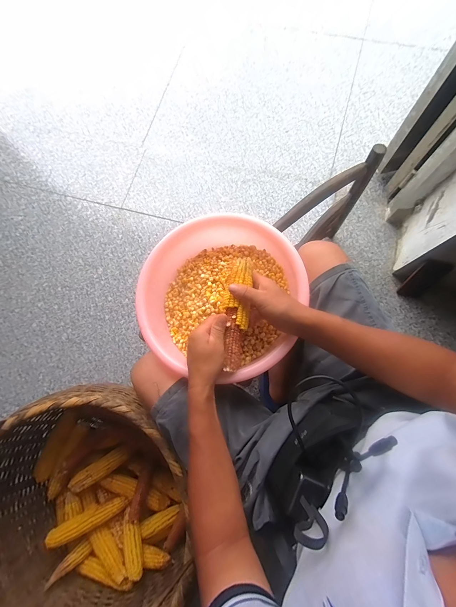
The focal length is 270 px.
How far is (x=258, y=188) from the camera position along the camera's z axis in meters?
1.045

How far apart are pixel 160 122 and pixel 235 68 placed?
404 mm

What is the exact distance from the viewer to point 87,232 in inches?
41.68

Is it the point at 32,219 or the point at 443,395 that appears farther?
the point at 32,219

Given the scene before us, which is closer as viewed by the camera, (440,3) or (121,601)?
(121,601)

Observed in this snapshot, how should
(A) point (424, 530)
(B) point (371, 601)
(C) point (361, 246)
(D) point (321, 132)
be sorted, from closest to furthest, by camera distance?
(B) point (371, 601), (A) point (424, 530), (C) point (361, 246), (D) point (321, 132)

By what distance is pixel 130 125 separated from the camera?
1.154m

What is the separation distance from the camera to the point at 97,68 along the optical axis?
4.097ft

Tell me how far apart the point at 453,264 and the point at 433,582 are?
84.0 centimetres

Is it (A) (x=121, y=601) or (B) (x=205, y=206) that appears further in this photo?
(B) (x=205, y=206)

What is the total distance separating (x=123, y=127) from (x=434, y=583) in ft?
4.835

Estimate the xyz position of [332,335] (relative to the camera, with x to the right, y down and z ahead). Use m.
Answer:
(0.160, 0.049, 0.416)

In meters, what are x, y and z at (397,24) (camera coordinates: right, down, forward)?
(0.695, -1.147, 1.112)

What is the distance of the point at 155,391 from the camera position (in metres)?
0.504

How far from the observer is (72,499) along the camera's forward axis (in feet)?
2.357

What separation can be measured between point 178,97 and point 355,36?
0.800 m

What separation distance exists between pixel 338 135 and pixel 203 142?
54.1cm

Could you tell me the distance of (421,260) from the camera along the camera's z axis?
811 mm

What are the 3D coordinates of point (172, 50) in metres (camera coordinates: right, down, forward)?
(-0.244, -1.122, 1.200)

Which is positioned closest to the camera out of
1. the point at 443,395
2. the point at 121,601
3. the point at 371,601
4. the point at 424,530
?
the point at 371,601

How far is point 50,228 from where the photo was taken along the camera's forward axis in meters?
1.072

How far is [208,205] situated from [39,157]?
767mm

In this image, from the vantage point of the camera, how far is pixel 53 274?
103.5 cm
